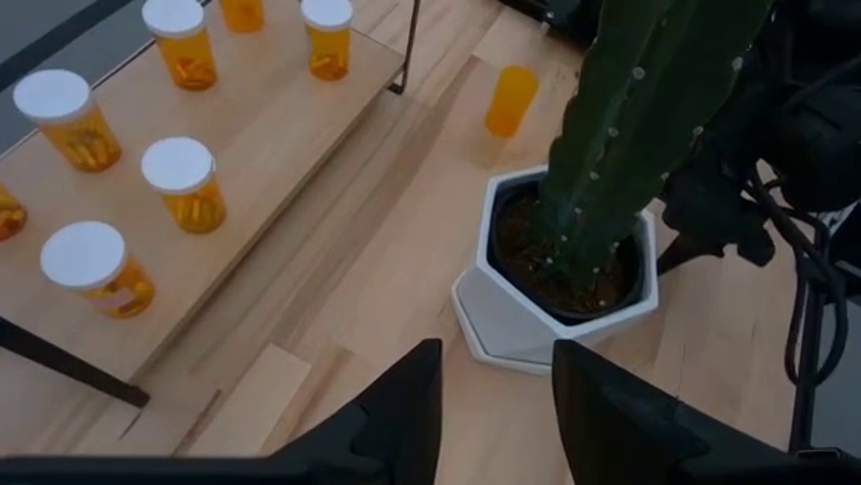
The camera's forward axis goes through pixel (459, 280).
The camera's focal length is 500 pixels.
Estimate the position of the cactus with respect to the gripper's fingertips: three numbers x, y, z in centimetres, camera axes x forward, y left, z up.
(9.0, -7.2, 10.7)
